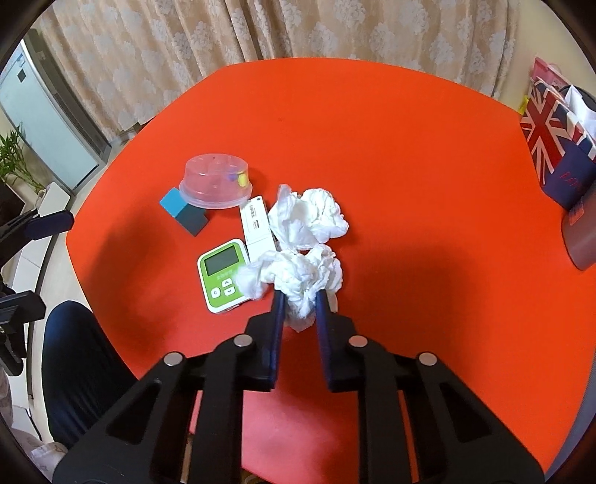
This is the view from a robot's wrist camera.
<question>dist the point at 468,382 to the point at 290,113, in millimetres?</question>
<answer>304</answer>
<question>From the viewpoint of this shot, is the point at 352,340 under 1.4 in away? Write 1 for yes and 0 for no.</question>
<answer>0</answer>
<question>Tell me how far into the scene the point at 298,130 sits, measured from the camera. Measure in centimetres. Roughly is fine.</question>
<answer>22</answer>
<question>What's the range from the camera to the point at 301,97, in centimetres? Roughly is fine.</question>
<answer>26</answer>
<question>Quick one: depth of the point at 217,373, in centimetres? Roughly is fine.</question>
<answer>6</answer>
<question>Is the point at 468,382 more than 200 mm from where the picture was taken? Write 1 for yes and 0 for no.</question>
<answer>0</answer>
